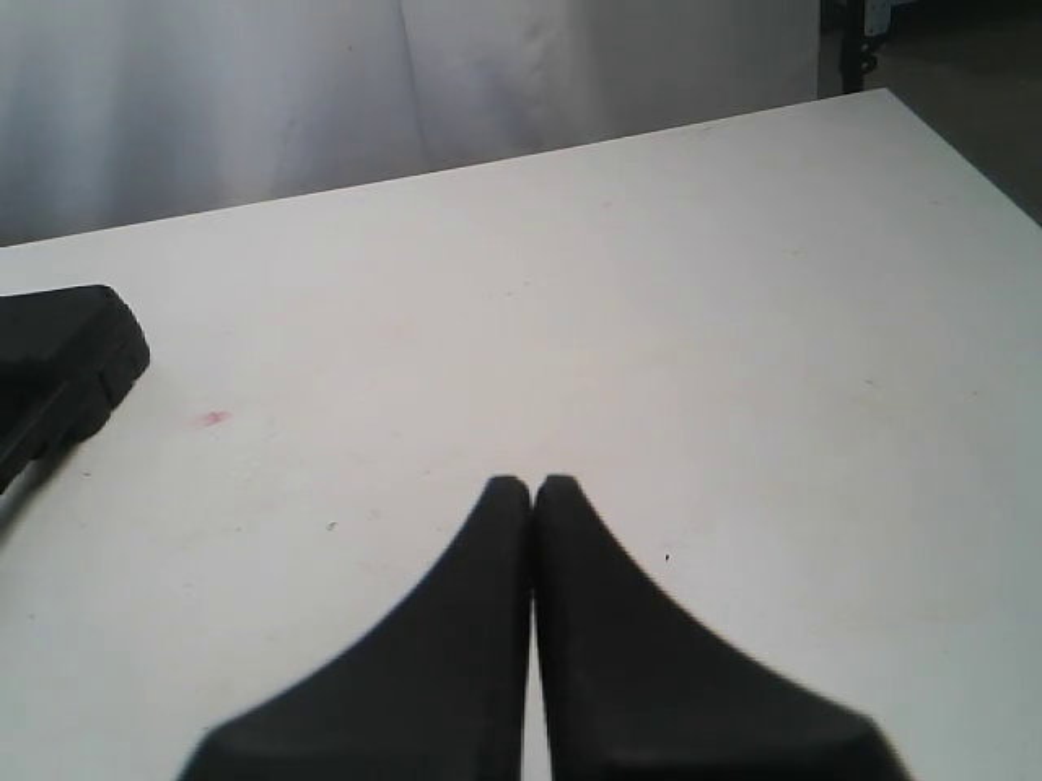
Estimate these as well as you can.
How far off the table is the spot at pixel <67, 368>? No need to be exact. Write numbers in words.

forty-five millimetres

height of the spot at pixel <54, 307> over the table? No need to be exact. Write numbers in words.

fifty-seven millimetres

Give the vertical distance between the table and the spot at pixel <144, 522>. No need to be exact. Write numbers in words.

zero millimetres

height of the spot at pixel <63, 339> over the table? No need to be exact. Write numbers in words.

fifty-seven millimetres

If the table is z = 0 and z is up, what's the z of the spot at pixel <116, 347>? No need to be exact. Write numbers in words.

thirty-two millimetres

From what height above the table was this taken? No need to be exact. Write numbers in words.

two hundred sixty-six millimetres

